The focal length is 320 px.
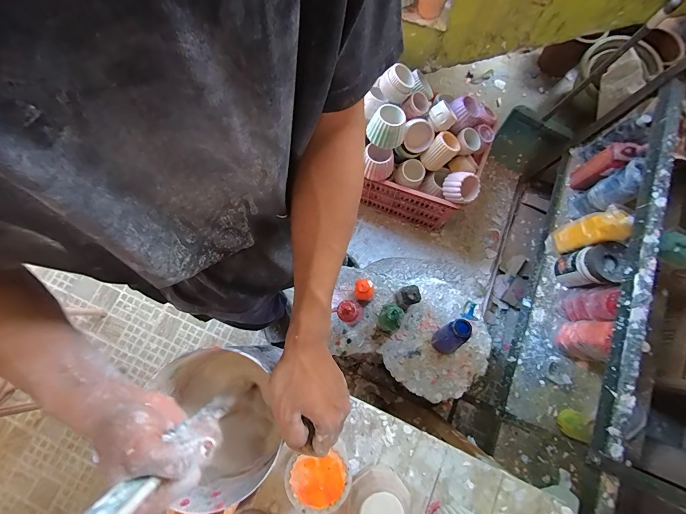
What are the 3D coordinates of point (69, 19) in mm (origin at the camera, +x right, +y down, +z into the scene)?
(-121, -105, 141)

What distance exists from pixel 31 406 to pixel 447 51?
75.67 inches

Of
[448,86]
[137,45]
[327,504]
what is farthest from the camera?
[448,86]

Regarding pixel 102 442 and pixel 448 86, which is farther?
pixel 448 86

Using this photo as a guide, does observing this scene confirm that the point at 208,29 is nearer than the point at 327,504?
Yes

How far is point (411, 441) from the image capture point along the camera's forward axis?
545 millimetres

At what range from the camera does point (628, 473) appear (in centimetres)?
56.6

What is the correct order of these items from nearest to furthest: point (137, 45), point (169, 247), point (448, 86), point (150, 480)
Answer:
1. point (137, 45)
2. point (150, 480)
3. point (169, 247)
4. point (448, 86)

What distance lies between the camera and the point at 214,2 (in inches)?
6.46

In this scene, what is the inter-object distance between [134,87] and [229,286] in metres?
0.294

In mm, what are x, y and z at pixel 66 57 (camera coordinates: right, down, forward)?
(-131, -95, 151)

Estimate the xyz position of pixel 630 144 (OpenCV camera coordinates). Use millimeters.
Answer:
(819, -320, 909)

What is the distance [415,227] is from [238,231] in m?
1.140

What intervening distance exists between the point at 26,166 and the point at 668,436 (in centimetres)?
173.7

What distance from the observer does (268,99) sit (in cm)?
22.5

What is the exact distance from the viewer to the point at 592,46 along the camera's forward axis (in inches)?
53.09

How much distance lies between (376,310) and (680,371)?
36.47 inches

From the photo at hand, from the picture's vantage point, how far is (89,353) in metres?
0.301

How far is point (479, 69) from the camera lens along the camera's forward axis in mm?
1595

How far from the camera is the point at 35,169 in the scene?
0.175 m

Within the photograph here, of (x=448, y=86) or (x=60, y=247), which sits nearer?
(x=60, y=247)

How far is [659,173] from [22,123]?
1.111 m

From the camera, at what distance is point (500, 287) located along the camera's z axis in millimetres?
1315
